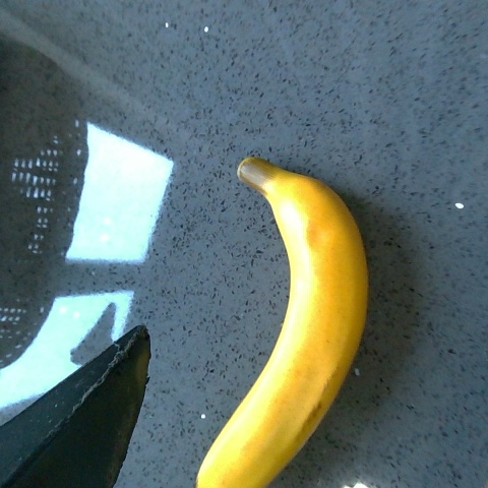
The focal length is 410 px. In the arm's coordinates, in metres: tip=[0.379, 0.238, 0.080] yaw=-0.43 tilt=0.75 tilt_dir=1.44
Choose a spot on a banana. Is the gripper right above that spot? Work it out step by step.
Banana: pixel (281, 412)
Where the gripper would land: (354, 332)
Gap right in the image ≈ -0.035 m
Gap up in the image ≈ -0.038 m
Image right, in the arm's axes = (cos(yaw), sin(yaw)) = (cos(-0.43), sin(-0.43)) = (0.909, -0.417)
Image up, in the arm's axes = (-sin(yaw), cos(yaw)) = (0.417, 0.909)
Move = gap right × image right + gap up × image up = -0.035 × (0.909, -0.417) + (-0.038) × (0.417, 0.909) = (-0.048, -0.020) m
New position = tip + move = (0.379, 0.238) + (-0.048, -0.020) = (0.331, 0.218) m
Distance to move = √((-0.048)² + (-0.020)²) = 0.052 m
Lined up (within 0.02 m)? 0.052 ≥ 0.02, so no
